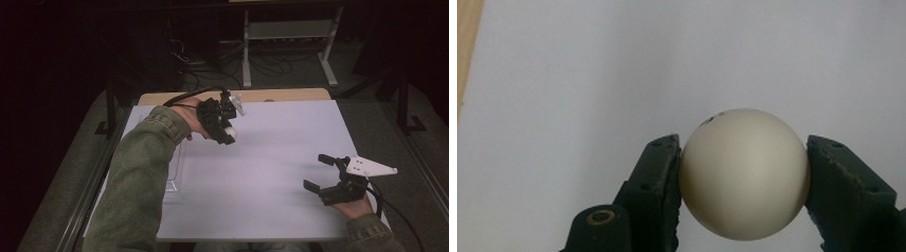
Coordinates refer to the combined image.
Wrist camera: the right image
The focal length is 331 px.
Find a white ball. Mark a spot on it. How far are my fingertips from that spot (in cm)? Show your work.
Where the fingertips would meet: pixel (742, 163), depth: about 11.4 cm
White ball: pixel (744, 173), depth: about 7.9 cm
Forward = object depth - fingertip depth = 7.9 - 11.4 = -3.5 cm
Right of the fingertips: about -0.3 cm
Down from the fingertips: about 0.0 cm
Straight-line distance = sqrt(forward^2 + right^2 + down^2) = sqrt((-3.5)^2 + (-0.3)^2 + 0.0^2) = 3.5 cm
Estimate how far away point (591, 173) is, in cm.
30.6
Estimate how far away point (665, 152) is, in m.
0.087
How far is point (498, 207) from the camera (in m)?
0.320
